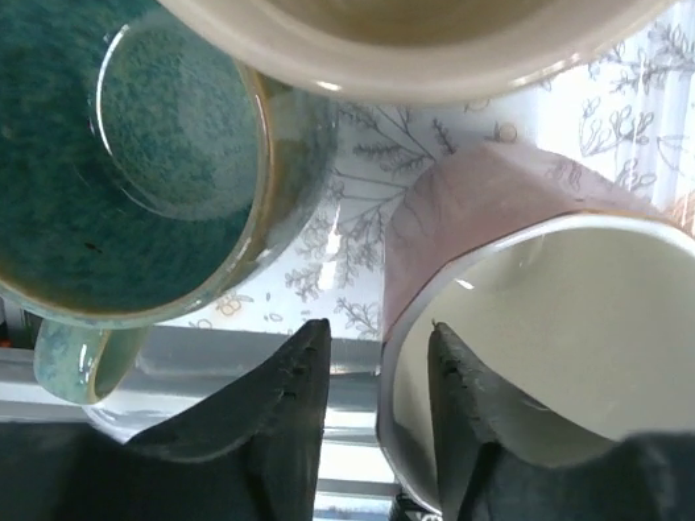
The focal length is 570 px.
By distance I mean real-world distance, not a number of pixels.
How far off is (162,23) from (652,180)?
0.186 metres

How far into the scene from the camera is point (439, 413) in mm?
109

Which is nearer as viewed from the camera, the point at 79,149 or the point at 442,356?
the point at 442,356

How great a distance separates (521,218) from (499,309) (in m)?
0.109

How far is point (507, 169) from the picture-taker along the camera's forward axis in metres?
0.175

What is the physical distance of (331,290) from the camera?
9.22 inches

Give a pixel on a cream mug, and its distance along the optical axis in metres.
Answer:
(404, 7), 0.196 metres

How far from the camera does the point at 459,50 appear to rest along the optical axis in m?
0.074

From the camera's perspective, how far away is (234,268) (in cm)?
14.1

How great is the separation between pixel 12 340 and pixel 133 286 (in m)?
0.156

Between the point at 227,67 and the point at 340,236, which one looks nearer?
the point at 227,67

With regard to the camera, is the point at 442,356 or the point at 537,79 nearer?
the point at 537,79

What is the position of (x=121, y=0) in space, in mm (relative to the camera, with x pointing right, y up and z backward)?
(-71, 83, -184)

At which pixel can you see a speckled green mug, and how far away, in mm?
(73, 140), 202 mm

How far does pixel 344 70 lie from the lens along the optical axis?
7.3 cm

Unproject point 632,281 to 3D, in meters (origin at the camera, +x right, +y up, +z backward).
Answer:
(0.080, -0.006, -0.154)

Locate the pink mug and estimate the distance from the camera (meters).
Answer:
[602,297], 0.171 meters

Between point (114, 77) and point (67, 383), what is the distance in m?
0.105

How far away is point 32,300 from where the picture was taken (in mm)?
146

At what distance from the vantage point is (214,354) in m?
0.248
